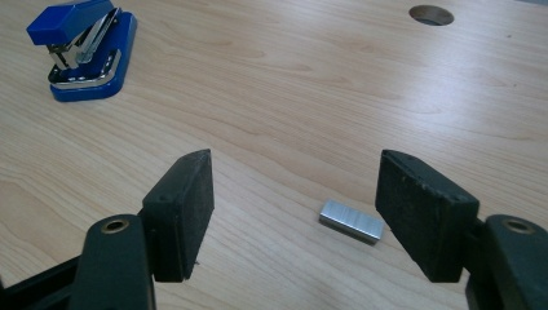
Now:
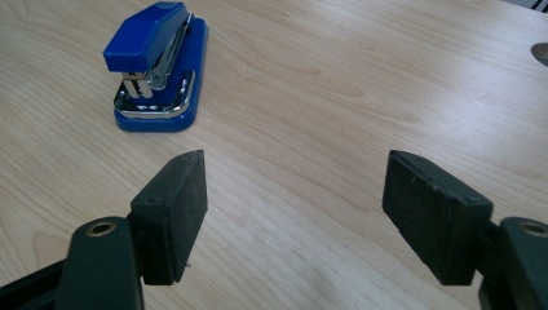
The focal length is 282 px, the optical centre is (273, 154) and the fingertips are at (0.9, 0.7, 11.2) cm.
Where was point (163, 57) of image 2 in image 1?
[89, 38]
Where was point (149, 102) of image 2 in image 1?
[78, 74]
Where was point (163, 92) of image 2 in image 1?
[90, 65]
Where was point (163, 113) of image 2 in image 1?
[90, 81]
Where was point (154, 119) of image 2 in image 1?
[83, 88]
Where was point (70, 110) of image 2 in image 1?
[13, 92]
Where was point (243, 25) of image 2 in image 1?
[168, 15]
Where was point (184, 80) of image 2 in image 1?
[109, 56]
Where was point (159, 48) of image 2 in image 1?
[81, 28]
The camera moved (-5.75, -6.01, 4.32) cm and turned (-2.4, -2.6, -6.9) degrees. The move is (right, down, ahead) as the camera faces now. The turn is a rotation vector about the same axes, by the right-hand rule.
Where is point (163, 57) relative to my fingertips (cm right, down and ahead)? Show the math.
Match in image 1: (89, 38)
Lens distortion: small
With the camera's turn undone = (89, 38) rotated by (2.4, 2.6, 6.9) degrees = (119, 7)
Disparity in y = 7 − 57 = -50 px
Pixels from centre = 7 − 154 = -147 px
Depth = (focal length × move down − pixels from centre × move ahead) / disparity = (282 × (-6.01) − (-147) × 4.32) / (-50) = (-1694.82 − (-635.04)) / (-50) = -1059.78 / (-50) = 21.2 cm
Right of the camera = (x − centre x) × depth / focal length = (163 − 273) × 21.2 / 282 = -8.3 cm
Down from the camera = (y − centre y) × depth / focal length = (57 − 154) × 21.2 / 282 = -7.3 cm
From the fingertips = (right, down, depth) − fingertips = (-8.3, -7.3, 21.2) − (0.9, 0.7, 11.2) = (-9.2, -8.0, 10.0) cm
If I closed now, would that point be between the fingertips? no
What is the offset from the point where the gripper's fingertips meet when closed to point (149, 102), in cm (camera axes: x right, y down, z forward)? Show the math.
Match in image 1: (78, 74)
Lens distortion: small
With the camera's turn undone = (78, 74) rotated by (2.4, 2.6, 6.9) degrees = (105, 42)
Disparity in y = 42 − 102 = -60 px
Pixels from centre = 42 − 154 = -112 px
Depth = (focal length × move down − pixels from centre × move ahead) / disparity = (282 × (-6.01) − (-112) × 4.32) / (-60) = (-1694.82 − (-483.84)) / (-60) = -1210.98 / (-60) = 20.2 cm
Right of the camera = (x − centre x) × depth / focal length = (149 − 273) × 20.2 / 282 = -8.9 cm
Down from the camera = (y − centre y) × depth / focal length = (102 − 154) × 20.2 / 282 = -3.7 cm
From the fingertips = (right, down, depth) − fingertips = (-8.9, -3.7, 20.2) − (0.9, 0.7, 11.2) = (-9.8, -4.4, 9.0) cm
If I closed now, would that point be between the fingertips? no
